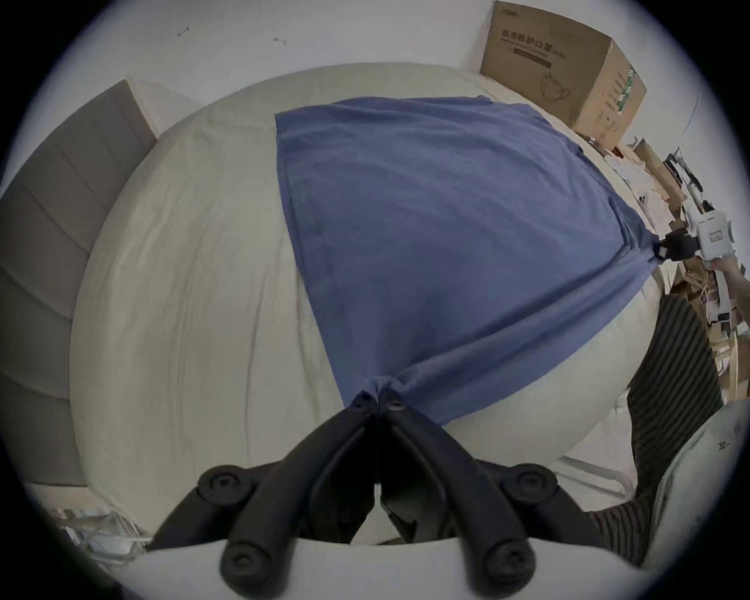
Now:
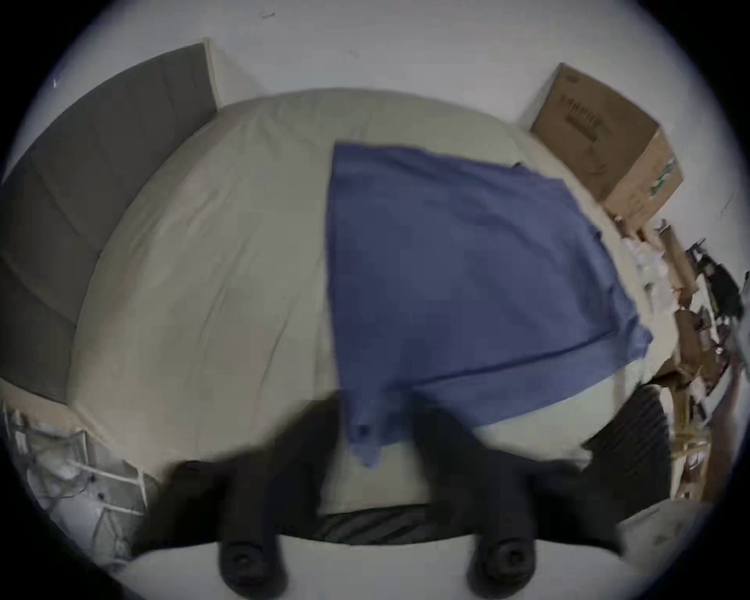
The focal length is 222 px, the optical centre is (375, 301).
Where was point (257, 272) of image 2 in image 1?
[215, 275]
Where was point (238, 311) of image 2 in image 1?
[204, 328]
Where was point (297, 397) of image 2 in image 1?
[296, 416]
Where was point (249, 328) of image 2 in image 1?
[218, 345]
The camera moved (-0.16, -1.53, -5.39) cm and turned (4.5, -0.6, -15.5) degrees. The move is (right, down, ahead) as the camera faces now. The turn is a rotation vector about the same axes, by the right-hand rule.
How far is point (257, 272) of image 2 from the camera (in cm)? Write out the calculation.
In image 1: (215, 275)
Lens distortion: too large to triangulate
Estimated depth: about 22.3 cm
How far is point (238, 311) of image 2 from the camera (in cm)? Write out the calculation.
In image 1: (204, 328)
Lens distortion: too large to triangulate
Estimated depth: about 20.3 cm
